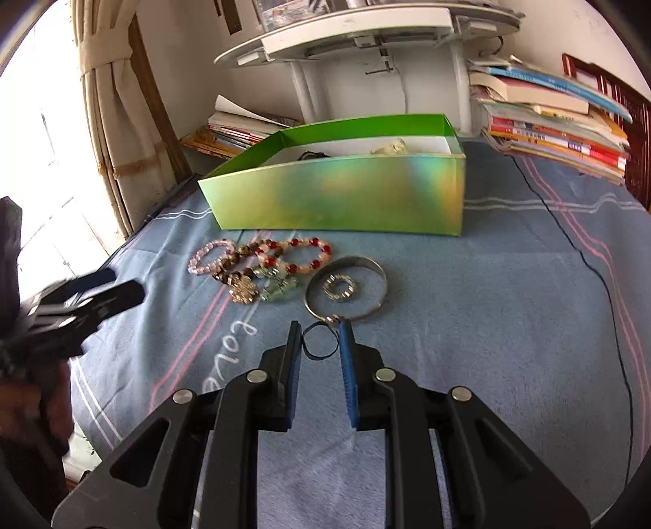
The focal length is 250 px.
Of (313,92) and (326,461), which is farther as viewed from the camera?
(313,92)

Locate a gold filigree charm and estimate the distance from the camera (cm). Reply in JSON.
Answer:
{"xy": [242, 291], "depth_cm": 19.5}

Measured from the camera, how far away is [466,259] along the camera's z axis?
173 millimetres

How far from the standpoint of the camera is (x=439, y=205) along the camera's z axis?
0.590 ft

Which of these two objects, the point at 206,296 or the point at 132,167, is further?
the point at 132,167

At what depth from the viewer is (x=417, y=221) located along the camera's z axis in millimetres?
198

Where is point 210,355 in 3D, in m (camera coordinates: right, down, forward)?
(-0.081, 0.066, 0.161)

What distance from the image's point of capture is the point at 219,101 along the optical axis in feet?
1.300

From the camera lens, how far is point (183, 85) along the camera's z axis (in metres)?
0.454

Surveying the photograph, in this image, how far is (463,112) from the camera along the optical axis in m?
0.385

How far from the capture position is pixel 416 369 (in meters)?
0.124

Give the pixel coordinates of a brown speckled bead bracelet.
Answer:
(244, 250)

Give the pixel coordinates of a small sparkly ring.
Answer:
[330,285]

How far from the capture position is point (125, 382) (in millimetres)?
150

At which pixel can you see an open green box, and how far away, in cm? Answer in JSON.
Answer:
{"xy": [334, 200], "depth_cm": 21.3}

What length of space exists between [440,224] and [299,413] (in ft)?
0.575

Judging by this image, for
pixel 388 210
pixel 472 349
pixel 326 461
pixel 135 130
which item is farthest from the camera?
pixel 135 130

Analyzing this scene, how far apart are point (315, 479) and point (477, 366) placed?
0.105 metres

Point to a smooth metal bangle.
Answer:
(366, 261)

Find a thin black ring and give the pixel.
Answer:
(320, 358)

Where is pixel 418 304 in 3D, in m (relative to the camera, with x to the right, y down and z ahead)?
(0.064, 0.026, 0.156)

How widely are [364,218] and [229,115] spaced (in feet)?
1.384

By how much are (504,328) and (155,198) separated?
2.030 feet
